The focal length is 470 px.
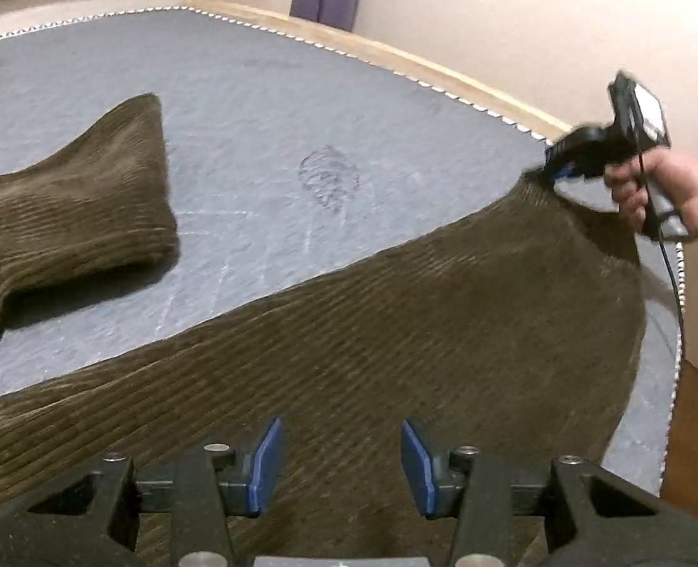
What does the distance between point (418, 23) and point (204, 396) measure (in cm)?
135.9

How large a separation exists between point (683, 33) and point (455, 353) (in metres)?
1.145

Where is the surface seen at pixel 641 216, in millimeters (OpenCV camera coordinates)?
(307, -75, 421)

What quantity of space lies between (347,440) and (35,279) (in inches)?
8.87

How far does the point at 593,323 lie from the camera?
395 mm

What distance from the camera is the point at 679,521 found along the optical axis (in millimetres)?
58

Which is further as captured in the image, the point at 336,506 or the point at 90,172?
the point at 90,172

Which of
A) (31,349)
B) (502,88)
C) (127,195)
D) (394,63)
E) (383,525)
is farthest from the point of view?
(502,88)

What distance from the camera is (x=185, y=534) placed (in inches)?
2.53

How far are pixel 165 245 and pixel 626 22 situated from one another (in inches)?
47.82

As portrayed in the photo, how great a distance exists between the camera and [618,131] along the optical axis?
0.406 metres

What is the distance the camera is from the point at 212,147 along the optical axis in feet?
1.707

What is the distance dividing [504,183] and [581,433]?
41.6 centimetres

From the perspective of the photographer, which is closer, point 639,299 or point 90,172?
point 90,172

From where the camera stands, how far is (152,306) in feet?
1.016

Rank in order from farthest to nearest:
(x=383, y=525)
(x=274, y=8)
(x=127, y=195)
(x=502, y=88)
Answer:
(x=274, y=8)
(x=502, y=88)
(x=127, y=195)
(x=383, y=525)

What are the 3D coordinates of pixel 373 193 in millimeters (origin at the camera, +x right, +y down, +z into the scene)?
(26, -98, 505)

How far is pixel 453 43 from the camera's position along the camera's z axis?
1.228 meters

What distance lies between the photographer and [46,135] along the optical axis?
484 millimetres

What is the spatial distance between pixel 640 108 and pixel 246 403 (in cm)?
45.9

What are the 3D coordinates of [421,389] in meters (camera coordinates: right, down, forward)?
(0.046, 0.067, 0.292)

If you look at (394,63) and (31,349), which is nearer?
(31,349)

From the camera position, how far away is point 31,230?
283 mm
